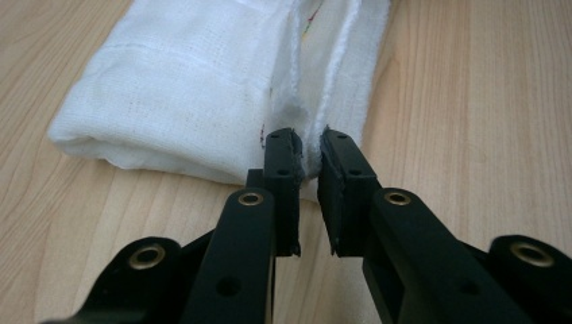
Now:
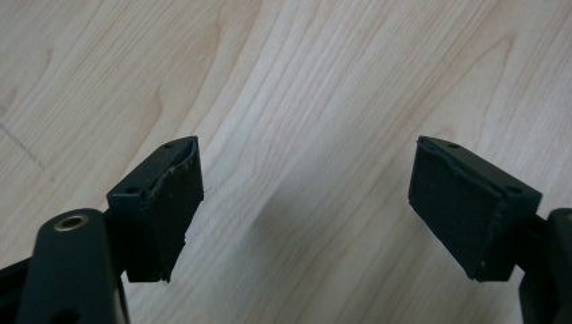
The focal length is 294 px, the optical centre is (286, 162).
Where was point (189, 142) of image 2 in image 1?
on the gripper
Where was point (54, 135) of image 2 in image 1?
out of view
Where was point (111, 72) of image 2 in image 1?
out of view
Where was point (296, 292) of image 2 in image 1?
out of view
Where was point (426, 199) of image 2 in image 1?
on the gripper
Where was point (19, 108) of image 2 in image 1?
out of view
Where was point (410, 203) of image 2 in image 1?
on the gripper
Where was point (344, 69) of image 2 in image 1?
out of view
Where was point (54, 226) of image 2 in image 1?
on the gripper
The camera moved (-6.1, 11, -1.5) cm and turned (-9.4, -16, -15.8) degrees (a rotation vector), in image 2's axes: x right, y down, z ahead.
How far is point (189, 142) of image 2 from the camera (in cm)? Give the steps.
Match in image 1: it moves with the camera, so can't triangulate
Depth by eye ≈ 9.5 cm
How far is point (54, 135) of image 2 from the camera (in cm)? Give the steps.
Match in image 1: out of view, so can't triangulate
Depth by eye ≈ 16.2 cm
